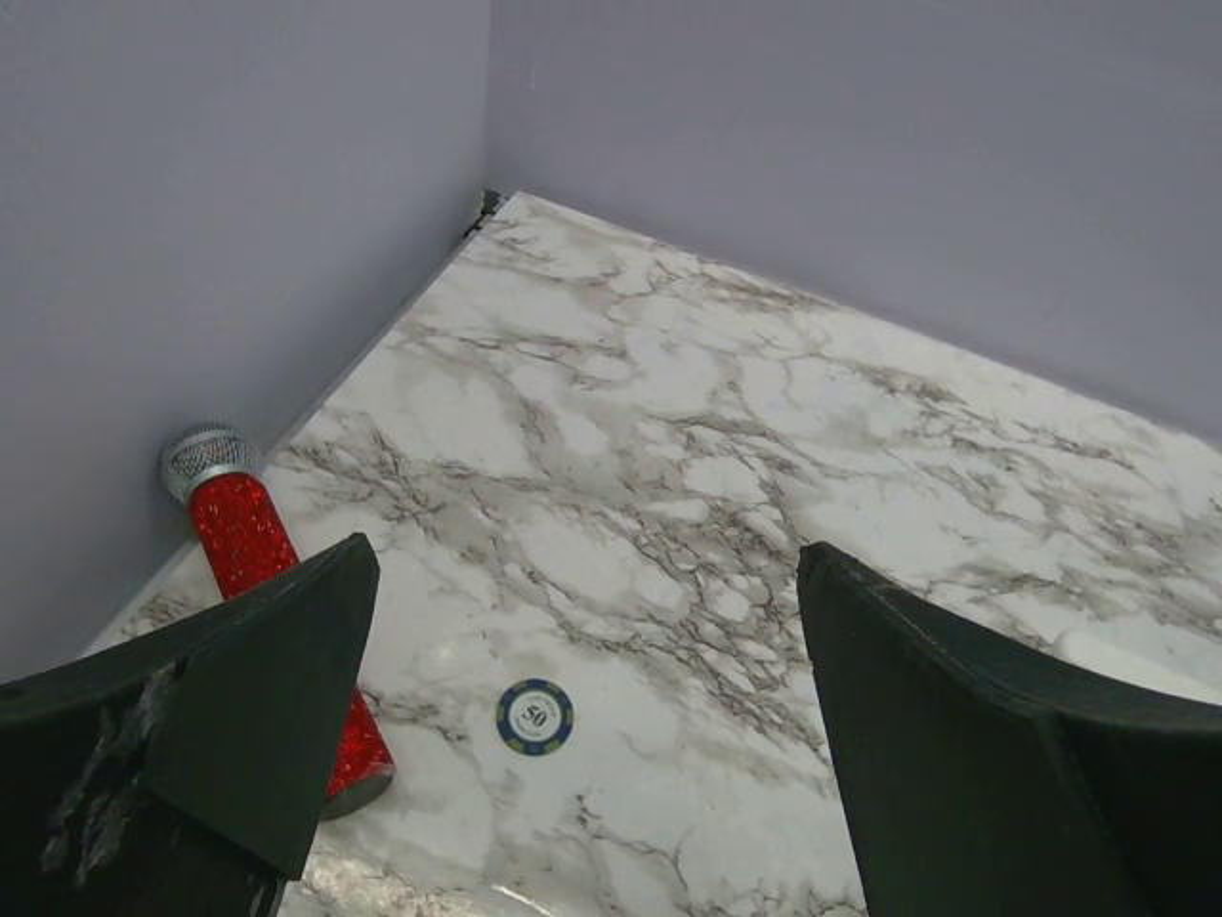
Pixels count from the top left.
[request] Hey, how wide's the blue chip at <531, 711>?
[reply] About 0.039 meters across.
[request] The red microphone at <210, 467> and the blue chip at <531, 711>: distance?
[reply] Around 0.215 meters, point to point.
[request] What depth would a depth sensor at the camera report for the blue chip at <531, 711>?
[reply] I'd estimate 0.386 meters.
